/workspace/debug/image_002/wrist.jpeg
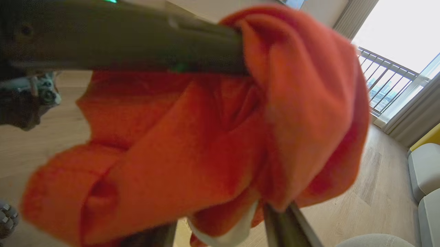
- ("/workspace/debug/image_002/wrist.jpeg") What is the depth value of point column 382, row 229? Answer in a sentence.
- The range from the camera to point column 382, row 229 is 0.86 m.
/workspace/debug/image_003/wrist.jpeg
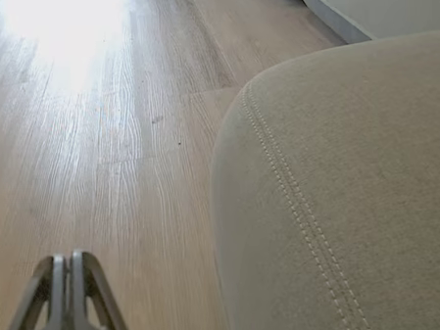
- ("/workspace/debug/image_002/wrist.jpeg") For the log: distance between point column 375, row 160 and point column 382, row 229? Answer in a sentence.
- Taking depth into account, point column 375, row 160 and point column 382, row 229 are 0.92 m apart.
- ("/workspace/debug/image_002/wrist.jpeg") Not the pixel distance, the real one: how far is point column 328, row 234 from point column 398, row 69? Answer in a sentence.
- From point column 328, row 234 to point column 398, row 69 it is 3.21 m.
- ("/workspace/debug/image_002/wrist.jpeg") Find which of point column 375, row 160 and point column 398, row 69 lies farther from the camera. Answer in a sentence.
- Depth comparison of point column 375, row 160 and point column 398, row 69: the farther is point column 398, row 69.
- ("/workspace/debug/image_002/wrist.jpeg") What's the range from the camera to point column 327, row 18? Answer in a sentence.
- From the lens, point column 327, row 18 is about 2.59 m away.
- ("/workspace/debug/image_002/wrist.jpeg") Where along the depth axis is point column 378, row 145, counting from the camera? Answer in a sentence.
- Along the camera's viewing axis, point column 378, row 145 is 1.95 m out.
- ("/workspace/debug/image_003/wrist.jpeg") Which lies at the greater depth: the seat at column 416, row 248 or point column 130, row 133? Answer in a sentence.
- Checking the seat at column 416, row 248 against point column 130, row 133, the farther from the camera turns out to be point column 130, row 133.
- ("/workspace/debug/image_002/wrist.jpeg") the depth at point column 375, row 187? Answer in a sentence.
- From the lens, point column 375, row 187 is about 1.17 m away.
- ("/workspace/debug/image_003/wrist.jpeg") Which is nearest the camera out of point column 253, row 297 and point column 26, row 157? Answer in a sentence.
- Of point column 253, row 297 and point column 26, row 157, nearest the camera position is point column 253, row 297.
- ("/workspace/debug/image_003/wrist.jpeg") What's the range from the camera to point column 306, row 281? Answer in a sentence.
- The distance between the lens and point column 306, row 281 is 0.32 m.
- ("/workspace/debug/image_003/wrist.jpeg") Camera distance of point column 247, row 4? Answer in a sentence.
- Seen from the camera, point column 247, row 4 lies at a depth of 1.88 m.
